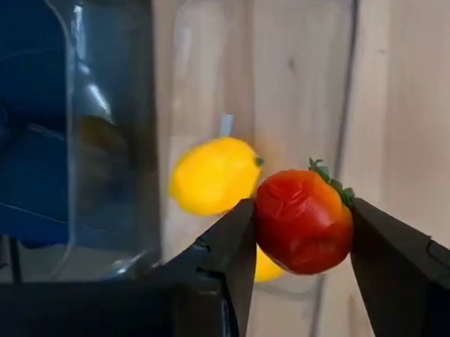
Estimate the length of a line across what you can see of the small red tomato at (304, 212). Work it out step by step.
Physical size ~ 3.0 cm
Opposite edges: (303, 171), (306, 275)
Size in pixels = sqrt((306 - 303)**2 + (275 - 171)**2) = 104 px
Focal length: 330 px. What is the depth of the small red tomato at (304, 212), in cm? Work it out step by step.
Distance from the camera = focal length * physical size / size in pixels = 330 * 3.0 / 104 = 9.5 cm
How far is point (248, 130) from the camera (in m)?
0.252
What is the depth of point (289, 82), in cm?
23.5
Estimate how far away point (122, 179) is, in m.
0.304
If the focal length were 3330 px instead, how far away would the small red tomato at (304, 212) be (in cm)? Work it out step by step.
Distance from the camera = focal length * physical size / size in pixels = 3330 * 3.0 / 104 = 96.1 cm
